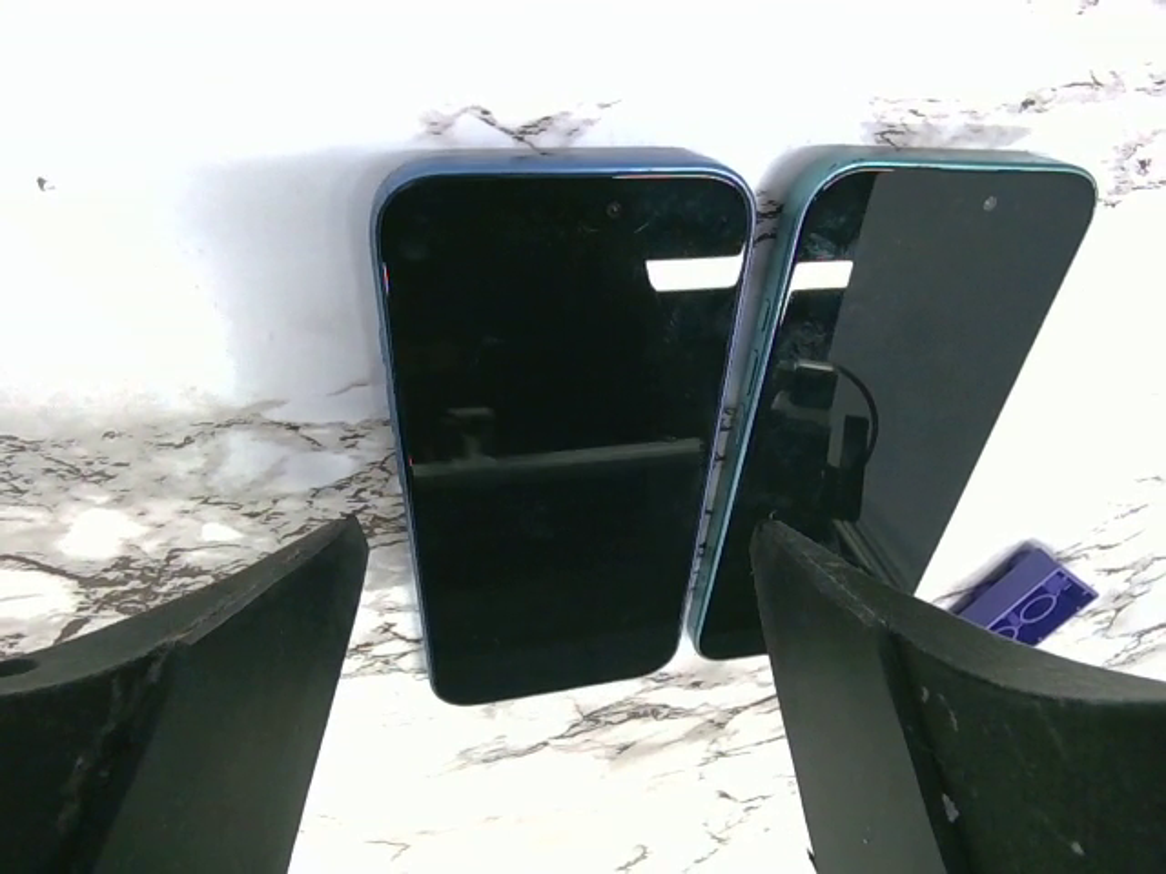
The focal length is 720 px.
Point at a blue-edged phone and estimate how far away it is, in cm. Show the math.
Pixel: (556, 419)
Endpoints: (398, 432), (709, 441)
Apparent size = sqrt((709 - 398)^2 + (441 - 432)^2) = 311 px
Actual size: about 6.8 cm
Depth = focal length * actual size / apparent size = 720 * 6.8 / 311 = 15.7 cm
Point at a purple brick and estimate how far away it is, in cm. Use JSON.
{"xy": [1021, 598], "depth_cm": 22.6}
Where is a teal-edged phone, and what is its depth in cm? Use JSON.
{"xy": [875, 365], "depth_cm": 16.3}
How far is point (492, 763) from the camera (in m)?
0.231
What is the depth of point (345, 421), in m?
0.150
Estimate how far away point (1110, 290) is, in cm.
18.0
